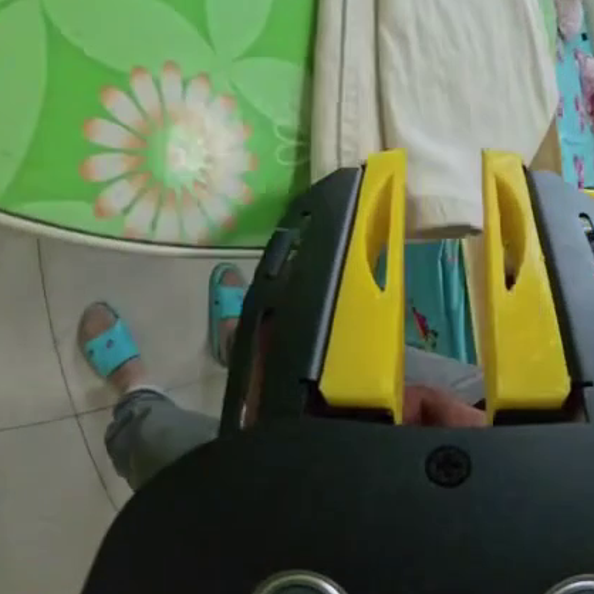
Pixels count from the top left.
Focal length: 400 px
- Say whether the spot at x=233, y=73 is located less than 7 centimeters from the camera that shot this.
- no
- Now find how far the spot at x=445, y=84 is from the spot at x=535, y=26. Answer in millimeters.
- 260 millimeters
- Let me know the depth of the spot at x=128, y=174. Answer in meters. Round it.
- 0.14 meters
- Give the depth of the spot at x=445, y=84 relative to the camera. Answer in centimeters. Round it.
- 22 centimeters
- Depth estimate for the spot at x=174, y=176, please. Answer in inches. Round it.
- 6 inches
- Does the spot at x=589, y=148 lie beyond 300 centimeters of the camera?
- no
